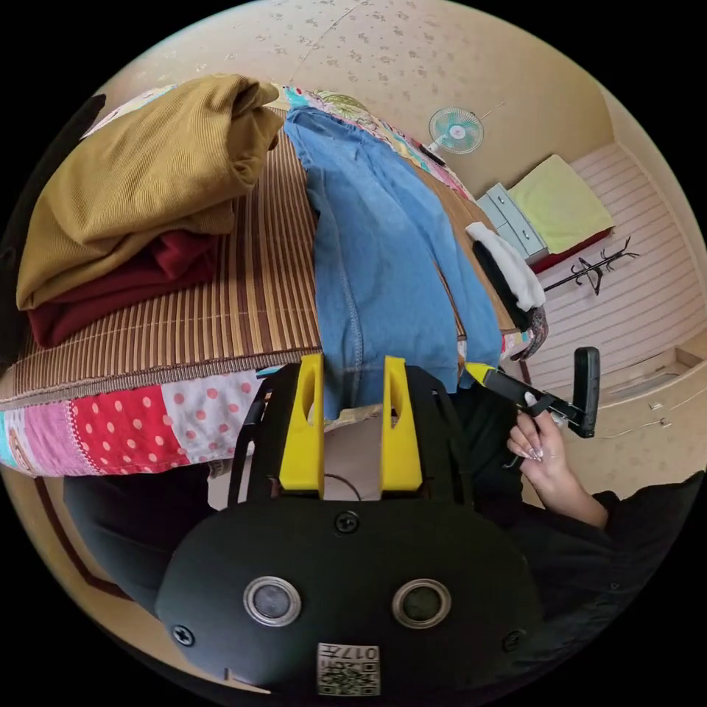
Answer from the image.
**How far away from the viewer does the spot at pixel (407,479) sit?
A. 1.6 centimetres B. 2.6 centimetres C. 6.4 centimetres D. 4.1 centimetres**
C

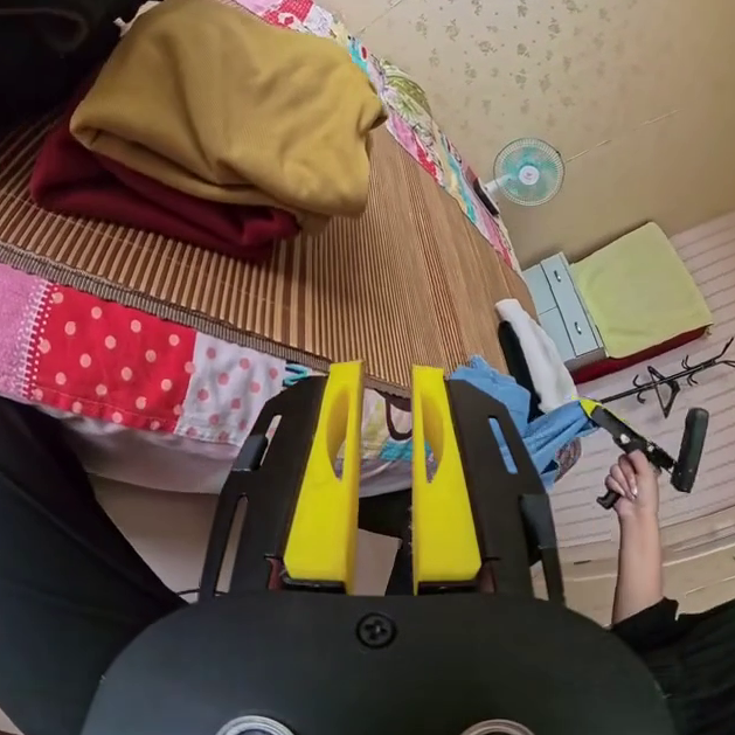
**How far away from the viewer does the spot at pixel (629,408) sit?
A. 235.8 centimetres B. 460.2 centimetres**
A

